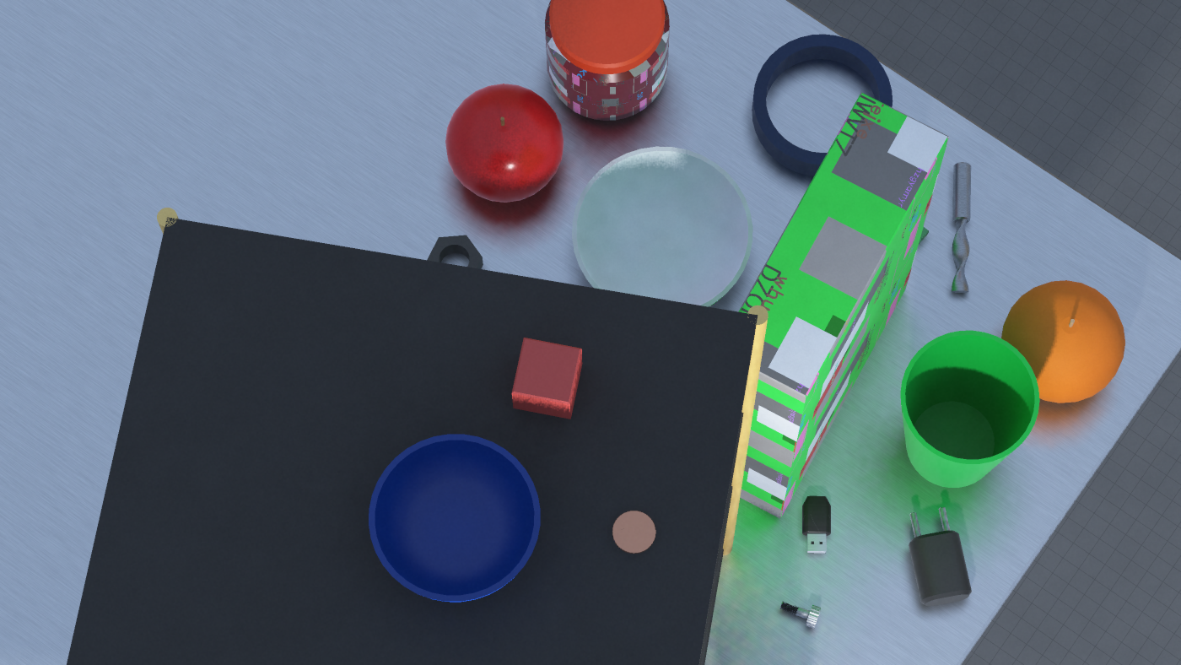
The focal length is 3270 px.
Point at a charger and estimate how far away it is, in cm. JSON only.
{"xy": [939, 564], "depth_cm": 208.3}
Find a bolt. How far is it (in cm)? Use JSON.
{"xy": [804, 613], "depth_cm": 209.0}
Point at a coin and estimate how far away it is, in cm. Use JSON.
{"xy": [633, 532], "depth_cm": 158.9}
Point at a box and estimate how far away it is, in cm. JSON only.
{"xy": [835, 288], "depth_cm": 185.5}
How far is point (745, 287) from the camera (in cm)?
216.4
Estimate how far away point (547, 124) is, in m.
2.133
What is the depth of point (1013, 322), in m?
2.098
